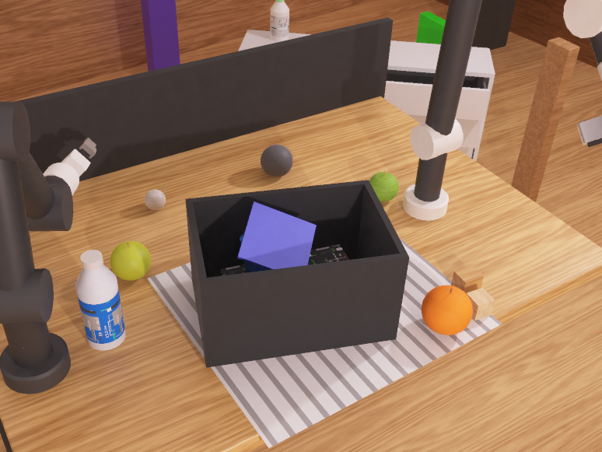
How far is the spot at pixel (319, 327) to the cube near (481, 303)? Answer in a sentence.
The distance separating the spot at pixel (319, 327) and the cube near (481, 303) is roughly 0.276 meters.
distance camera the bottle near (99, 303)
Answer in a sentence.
The camera is separated from the bottle near (99, 303) by 1.044 meters.
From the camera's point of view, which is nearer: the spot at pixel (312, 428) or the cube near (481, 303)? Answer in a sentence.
Measured from the camera, the closer of the spot at pixel (312, 428) and the cube near (481, 303) is the cube near (481, 303).
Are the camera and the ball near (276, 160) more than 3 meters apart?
No
